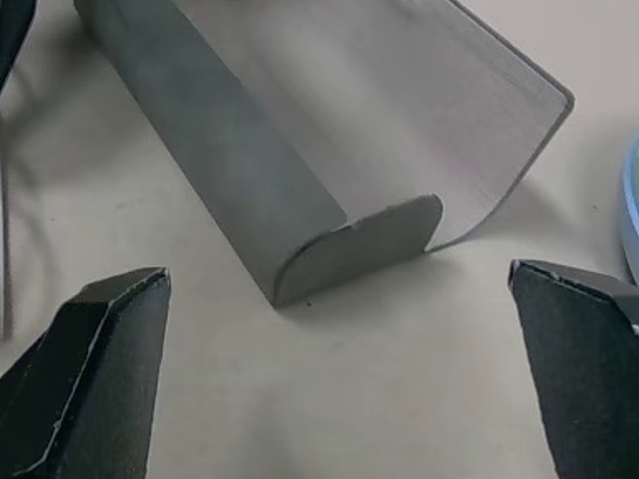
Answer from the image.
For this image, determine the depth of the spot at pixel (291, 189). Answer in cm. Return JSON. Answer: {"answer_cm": 15.6}
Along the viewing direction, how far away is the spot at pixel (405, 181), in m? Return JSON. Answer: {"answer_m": 0.211}
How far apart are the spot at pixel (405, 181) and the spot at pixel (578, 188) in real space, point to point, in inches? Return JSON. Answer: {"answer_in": 2.9}
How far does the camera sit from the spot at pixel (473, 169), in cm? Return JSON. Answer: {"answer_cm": 20.0}
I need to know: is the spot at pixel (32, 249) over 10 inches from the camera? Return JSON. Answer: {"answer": false}
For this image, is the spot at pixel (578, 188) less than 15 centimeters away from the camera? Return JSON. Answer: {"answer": false}
